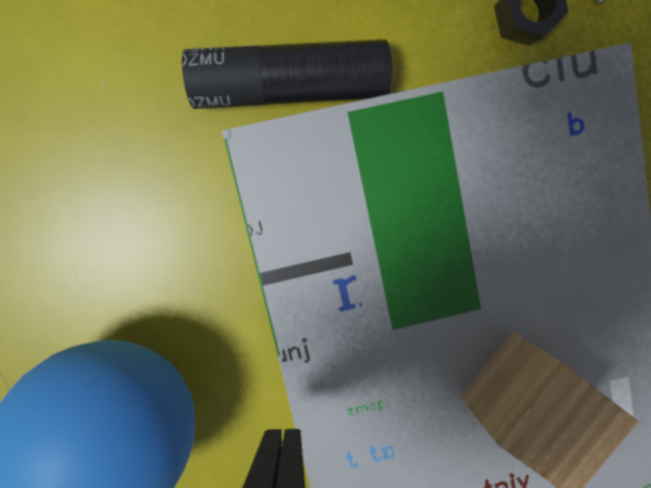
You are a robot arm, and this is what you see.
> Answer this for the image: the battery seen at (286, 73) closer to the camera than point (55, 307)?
yes
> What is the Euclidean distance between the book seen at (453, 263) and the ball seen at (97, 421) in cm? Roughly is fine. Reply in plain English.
That's roughly 12 centimeters.
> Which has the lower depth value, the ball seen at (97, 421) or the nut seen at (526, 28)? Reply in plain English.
The ball is in front.
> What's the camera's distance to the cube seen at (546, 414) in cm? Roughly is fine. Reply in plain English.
Its depth is about 12 centimeters.
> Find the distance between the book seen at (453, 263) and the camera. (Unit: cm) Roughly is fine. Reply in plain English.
Somewhere near 15 centimeters.
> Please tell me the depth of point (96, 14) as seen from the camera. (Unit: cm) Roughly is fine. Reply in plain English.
I'd say 14 centimeters.
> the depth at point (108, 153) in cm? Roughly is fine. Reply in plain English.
That's 15 centimeters.
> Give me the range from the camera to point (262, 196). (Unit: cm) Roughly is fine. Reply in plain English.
The depth is 14 centimeters.
